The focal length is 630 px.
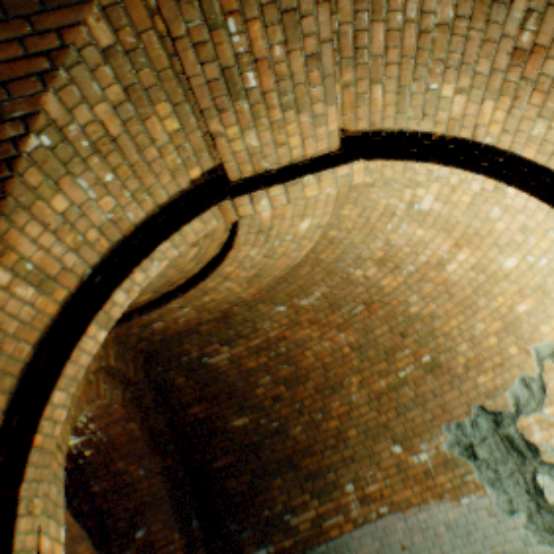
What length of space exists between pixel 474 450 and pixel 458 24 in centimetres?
514

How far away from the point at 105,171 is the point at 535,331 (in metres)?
4.15

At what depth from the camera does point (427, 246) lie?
235 inches

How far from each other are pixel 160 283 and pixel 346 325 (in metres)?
2.40

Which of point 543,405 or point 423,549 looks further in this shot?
point 423,549

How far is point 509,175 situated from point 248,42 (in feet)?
7.08

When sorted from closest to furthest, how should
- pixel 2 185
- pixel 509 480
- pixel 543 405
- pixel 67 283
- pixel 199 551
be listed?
pixel 2 185 → pixel 67 283 → pixel 543 405 → pixel 509 480 → pixel 199 551

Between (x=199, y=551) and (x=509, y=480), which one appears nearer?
(x=509, y=480)

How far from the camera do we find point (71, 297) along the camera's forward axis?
14.3 feet

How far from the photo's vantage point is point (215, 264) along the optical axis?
585 centimetres

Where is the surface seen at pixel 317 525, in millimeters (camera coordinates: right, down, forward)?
(550, 2844, 8044)

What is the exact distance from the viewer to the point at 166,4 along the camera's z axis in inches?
111

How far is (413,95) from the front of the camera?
13.0ft

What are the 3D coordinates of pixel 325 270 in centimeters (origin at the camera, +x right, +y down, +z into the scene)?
(53, -9, 667)

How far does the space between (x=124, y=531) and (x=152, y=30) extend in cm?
615

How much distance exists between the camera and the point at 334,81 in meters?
3.67

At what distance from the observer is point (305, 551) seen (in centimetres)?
804

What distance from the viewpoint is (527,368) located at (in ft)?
20.2

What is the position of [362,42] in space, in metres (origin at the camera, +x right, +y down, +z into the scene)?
(0.49, -1.37, 3.49)

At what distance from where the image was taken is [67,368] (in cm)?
426

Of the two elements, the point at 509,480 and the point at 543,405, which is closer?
the point at 543,405

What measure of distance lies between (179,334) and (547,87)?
507 cm

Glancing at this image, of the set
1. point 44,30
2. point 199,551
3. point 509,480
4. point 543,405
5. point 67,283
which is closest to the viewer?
point 44,30
